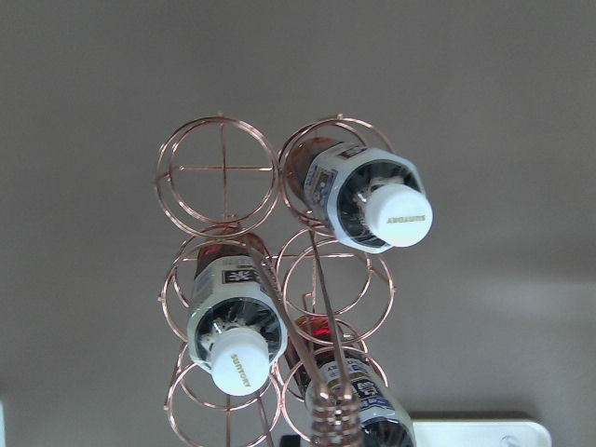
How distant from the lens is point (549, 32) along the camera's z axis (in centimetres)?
54.8

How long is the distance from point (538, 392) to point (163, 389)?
1.657ft

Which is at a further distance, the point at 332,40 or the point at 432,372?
the point at 432,372

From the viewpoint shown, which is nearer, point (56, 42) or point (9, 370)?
point (56, 42)

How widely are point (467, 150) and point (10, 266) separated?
0.603m

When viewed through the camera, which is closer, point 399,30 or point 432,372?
point 399,30

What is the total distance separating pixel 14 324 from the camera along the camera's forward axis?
0.556m

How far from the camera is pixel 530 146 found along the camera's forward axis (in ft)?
1.834

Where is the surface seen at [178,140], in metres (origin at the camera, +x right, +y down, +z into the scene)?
(-0.149, -0.107, 0.539)

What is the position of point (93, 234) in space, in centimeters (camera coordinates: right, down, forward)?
(-26.0, 1.0, 54.9)

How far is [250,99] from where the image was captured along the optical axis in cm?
54.3

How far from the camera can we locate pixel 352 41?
54.1cm

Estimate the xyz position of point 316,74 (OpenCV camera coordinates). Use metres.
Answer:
(0.022, -0.191, 0.543)

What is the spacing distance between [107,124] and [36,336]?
0.289 metres

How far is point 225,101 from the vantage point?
542 millimetres

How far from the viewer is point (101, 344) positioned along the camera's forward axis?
56.3 centimetres

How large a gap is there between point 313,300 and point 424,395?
0.201 m

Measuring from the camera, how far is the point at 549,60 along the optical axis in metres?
0.551

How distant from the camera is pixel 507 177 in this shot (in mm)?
561

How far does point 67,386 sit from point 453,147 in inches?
23.21

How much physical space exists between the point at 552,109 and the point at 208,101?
0.440 metres
